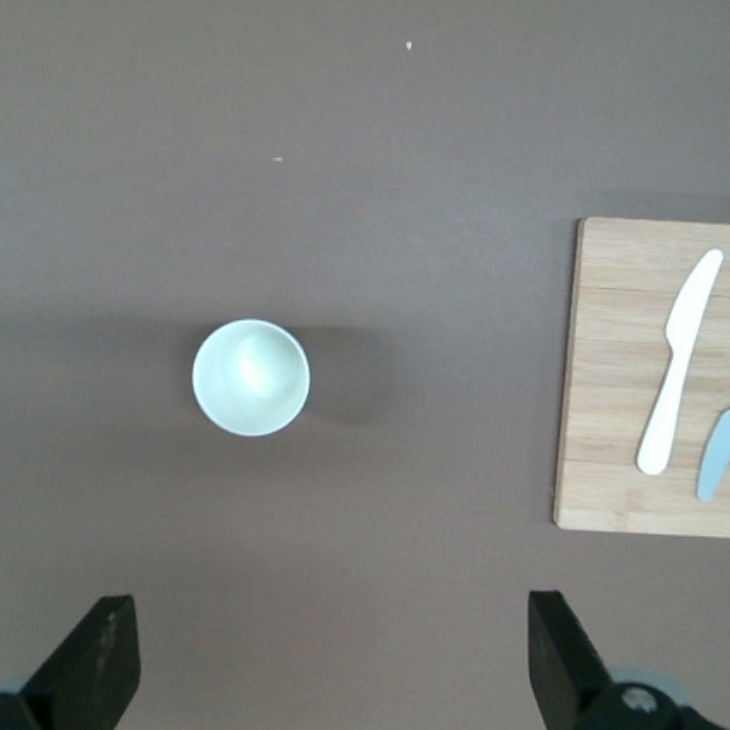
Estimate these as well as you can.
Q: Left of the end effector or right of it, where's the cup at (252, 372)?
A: Hmm, left.
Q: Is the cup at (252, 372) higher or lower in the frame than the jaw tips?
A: In the frame, the cup at (252, 372) appears higher than the jaw tips.
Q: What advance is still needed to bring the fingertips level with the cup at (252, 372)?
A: 319 millimeters in the pointing direction.
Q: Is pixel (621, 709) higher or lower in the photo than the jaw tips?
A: Pixel (621, 709) is lower in the photo.
